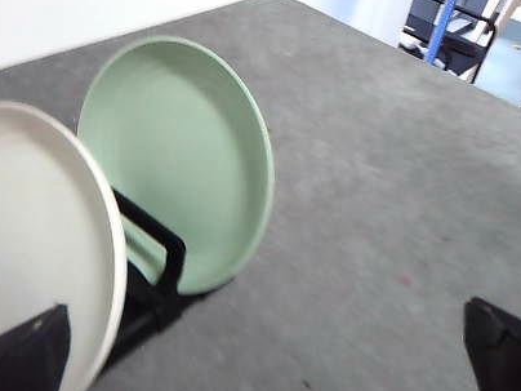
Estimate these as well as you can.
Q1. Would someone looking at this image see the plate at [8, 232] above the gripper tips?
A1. yes

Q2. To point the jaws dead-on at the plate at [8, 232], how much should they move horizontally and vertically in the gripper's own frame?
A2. left by 0.182 m and down by 0.092 m

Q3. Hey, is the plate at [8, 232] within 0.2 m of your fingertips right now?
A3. no

